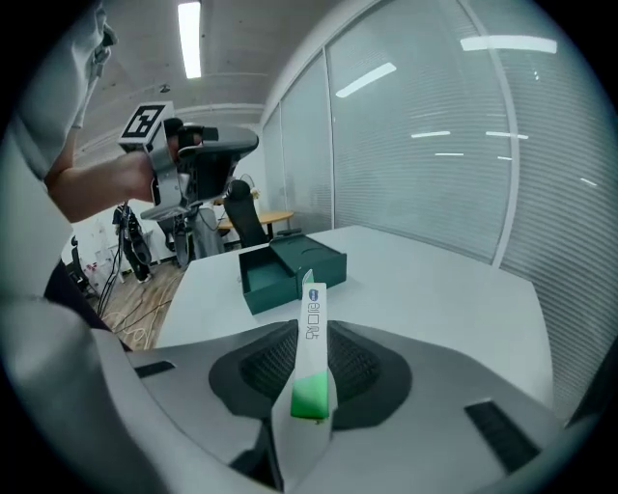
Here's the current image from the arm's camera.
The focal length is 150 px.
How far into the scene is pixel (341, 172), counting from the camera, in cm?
Roughly 108 centimetres from the viewpoint.

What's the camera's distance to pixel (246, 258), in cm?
Somewhere near 49 centimetres.

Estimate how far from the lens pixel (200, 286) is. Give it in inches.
The depth is 15 inches.

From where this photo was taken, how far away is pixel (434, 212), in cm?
The depth is 59 centimetres.

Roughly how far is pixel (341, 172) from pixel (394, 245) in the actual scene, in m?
The distance is about 0.77 metres.

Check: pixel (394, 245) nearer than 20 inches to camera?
no

